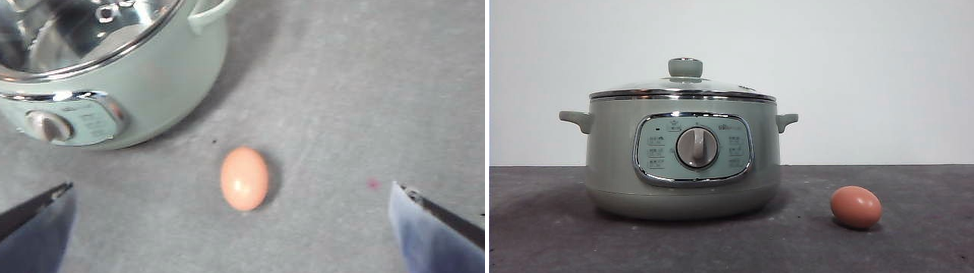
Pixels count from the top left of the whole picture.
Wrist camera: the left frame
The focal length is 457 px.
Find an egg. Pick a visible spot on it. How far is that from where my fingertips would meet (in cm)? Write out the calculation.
Where the fingertips would meet: at (244, 195), depth ≈ 13.4 cm
Egg: at (246, 178), depth ≈ 39.8 cm
Forward = object depth - fingertip depth = 39.8 - 13.4 = 26.4 cm
Right of the fingertips ≈ 0.2 cm
Down from the fingertips ≈ 3.7 cm
Total distance = √(forward² + right² + down²) = √(26.4² + 0.2² + 3.7²) = 26.7 cm
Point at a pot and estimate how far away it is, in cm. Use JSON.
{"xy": [144, 92], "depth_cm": 40.4}
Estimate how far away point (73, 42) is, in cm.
52.1
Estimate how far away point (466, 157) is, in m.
0.41
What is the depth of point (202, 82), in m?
0.45
